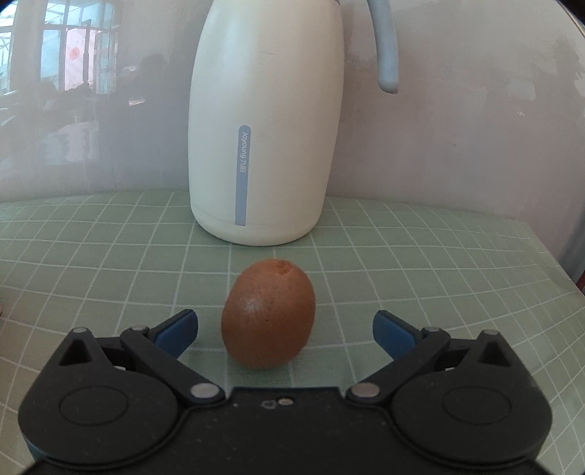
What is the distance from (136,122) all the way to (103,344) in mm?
286

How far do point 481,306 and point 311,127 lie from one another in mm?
212

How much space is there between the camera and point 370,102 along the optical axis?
277mm

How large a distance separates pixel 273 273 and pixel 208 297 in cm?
7.9

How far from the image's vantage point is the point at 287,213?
0.214 m

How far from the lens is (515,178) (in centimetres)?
35.1

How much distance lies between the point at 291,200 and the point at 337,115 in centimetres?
7.9

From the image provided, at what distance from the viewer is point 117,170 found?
291 millimetres

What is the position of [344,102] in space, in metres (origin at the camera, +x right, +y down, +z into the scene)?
(0.067, -0.166, 0.275)

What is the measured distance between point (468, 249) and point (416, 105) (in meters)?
0.189

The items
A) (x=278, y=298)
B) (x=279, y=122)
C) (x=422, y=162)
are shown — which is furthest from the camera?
(x=422, y=162)

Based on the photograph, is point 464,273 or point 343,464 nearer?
point 343,464

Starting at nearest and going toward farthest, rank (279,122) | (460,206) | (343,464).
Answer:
1. (343,464)
2. (279,122)
3. (460,206)

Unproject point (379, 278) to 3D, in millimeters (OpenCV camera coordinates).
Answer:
(76, 25, 212)

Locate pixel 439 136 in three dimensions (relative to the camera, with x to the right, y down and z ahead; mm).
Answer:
(209, -151, 306)

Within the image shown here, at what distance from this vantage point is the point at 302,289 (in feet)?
0.396

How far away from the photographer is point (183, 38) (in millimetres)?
215

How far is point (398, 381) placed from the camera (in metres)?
0.058

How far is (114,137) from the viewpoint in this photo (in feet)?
0.873

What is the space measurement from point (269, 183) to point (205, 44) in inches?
4.85

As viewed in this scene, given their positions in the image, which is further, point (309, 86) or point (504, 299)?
point (504, 299)

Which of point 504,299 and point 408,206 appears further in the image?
point 408,206

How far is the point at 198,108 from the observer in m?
0.179
